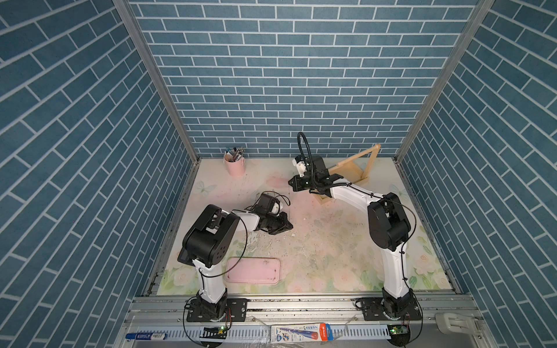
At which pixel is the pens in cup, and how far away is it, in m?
(235, 154), 1.023 m
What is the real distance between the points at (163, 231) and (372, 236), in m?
0.89
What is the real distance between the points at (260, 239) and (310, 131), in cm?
59.7
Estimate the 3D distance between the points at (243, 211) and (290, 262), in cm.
34.3
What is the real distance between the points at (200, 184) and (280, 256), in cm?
56.8
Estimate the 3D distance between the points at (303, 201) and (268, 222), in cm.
27.0
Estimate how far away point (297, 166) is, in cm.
89.4
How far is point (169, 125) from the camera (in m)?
1.02
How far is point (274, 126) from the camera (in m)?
1.10
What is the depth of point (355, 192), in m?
0.64
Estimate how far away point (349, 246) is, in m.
0.91
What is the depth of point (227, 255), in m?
0.88
